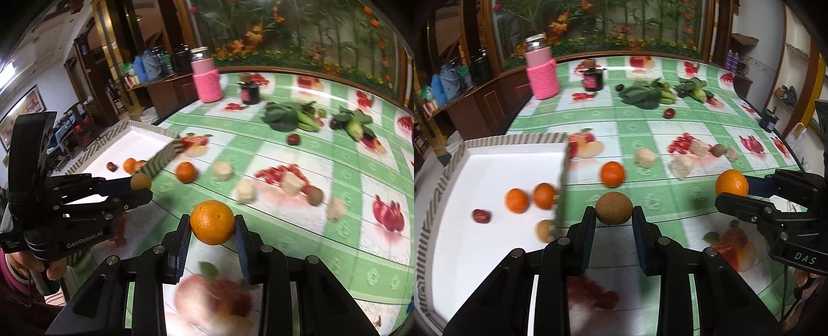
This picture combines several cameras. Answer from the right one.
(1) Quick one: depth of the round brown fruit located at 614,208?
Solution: 11.0 cm.
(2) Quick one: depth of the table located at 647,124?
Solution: 29.2 cm.
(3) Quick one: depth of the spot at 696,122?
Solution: 30.3 cm.
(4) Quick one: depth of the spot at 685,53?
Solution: 100.7 cm.
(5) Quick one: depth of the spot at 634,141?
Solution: 25.9 cm.
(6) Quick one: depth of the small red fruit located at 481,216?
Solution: 14.5 cm.
